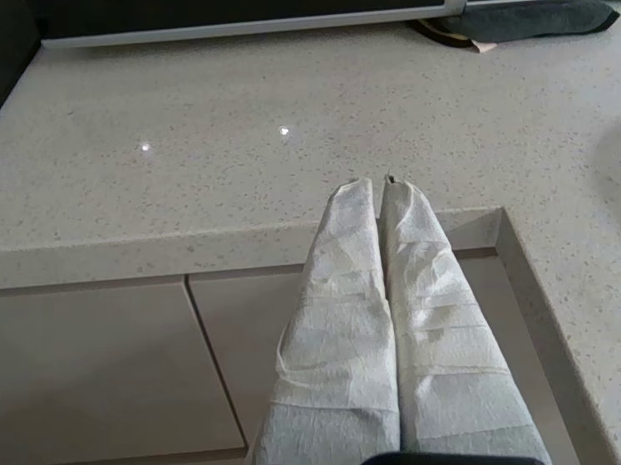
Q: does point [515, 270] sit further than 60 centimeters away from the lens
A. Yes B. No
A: B
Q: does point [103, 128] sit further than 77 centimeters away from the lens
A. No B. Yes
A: A
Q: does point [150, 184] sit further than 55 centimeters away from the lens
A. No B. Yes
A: A
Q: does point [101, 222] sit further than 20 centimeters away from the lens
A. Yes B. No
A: A
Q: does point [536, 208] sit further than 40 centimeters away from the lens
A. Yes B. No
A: B
